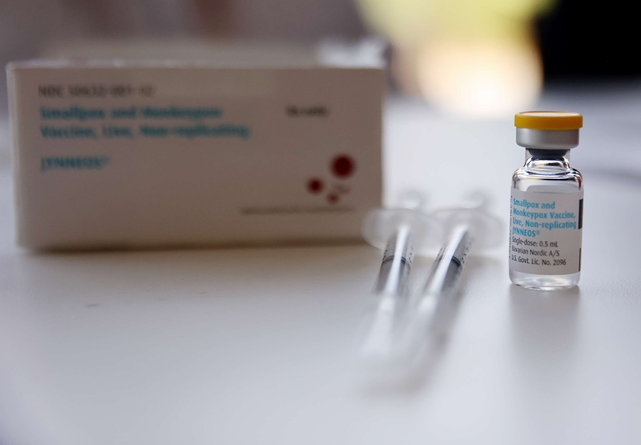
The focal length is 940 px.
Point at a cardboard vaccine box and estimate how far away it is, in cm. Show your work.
Position in the image: (192, 153)
Endpoints: (14, 155), (379, 150)
Apparent size = √((379 − 14)² + (155 − 150)²) = 365 px
Physical size ≈ 9.4 cm
Distance = focal length × physical size / apparent size = 940 × 9.4 / 365 = 24.2 cm
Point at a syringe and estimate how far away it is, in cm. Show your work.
Position in the image: (447, 277)
Endpoints: (410, 360), (482, 199)
Apparent size = √((482 − 410)² + (360 − 199)²) = 176 px
Physical size ≈ 3.7 cm
Distance = focal length × physical size / apparent size = 940 × 3.7 / 176 = 19.8 cm
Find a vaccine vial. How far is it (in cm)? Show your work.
Position in the image: (546, 202)
Endpoints: (545, 289), (549, 111)
Apparent size = √((549 − 545)² + (289 − 111)²) = 178 px
Physical size ≈ 3.8 cm
Distance = focal length × physical size / apparent size = 940 × 3.8 / 178 = 20.1 cm
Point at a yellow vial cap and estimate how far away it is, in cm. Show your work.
Position in the image: (549, 120)
Endpoints: (514, 120), (583, 121)
Apparent size = √((583 − 514)² + (121 − 120)²) = 69 px
Physical size ≈ 1.4 cm
Distance = focal length × physical size / apparent size = 940 × 1.4 / 69 = 19.1 cm
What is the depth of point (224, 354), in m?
0.179
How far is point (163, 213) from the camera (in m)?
0.246
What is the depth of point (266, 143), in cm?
24.4
